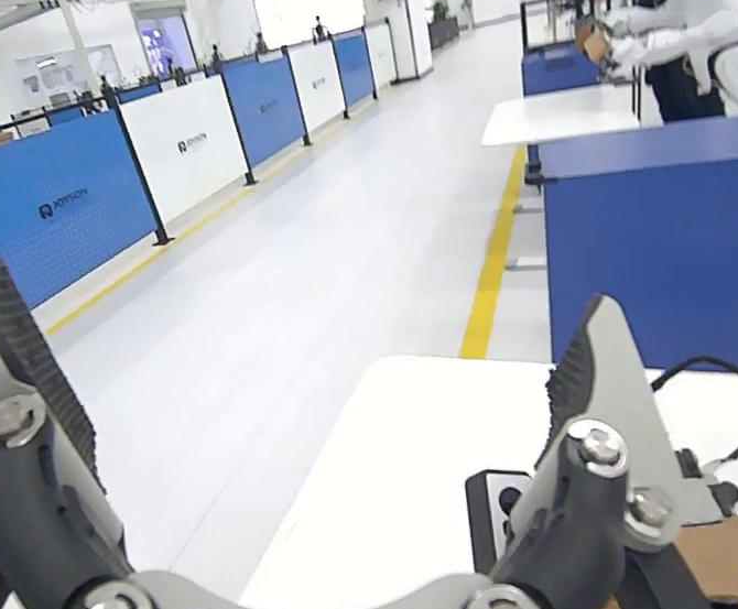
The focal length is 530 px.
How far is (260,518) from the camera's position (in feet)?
5.005

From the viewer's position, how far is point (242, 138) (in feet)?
15.146

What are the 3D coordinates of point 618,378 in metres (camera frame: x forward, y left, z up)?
(0.108, -0.048, -0.014)

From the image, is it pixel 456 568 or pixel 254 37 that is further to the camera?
pixel 254 37

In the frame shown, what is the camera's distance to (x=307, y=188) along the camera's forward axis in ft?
14.317

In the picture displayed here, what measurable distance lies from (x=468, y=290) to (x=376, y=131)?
11.899ft

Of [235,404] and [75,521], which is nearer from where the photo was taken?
[75,521]

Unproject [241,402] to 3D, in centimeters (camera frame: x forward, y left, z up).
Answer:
(201.7, 49.0, -38.0)

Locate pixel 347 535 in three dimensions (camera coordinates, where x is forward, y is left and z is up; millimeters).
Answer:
(622, 25, -268)

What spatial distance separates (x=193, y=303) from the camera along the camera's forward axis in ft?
9.391

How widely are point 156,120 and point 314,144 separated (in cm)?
224.1

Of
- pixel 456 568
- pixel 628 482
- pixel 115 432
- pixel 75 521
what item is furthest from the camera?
pixel 115 432

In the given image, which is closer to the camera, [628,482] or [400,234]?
[628,482]

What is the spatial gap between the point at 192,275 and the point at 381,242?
47.70 inches

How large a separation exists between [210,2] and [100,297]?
457.0 cm

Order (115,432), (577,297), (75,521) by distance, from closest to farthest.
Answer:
(75,521) < (577,297) < (115,432)

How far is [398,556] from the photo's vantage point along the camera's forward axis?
23.22 inches

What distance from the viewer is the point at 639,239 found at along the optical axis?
119.9cm

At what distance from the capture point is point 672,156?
115.2cm

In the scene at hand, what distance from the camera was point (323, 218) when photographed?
3678 mm

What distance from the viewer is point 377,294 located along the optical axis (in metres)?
2.591

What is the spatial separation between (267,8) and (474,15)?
2.821 metres

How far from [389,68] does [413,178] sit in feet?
11.108
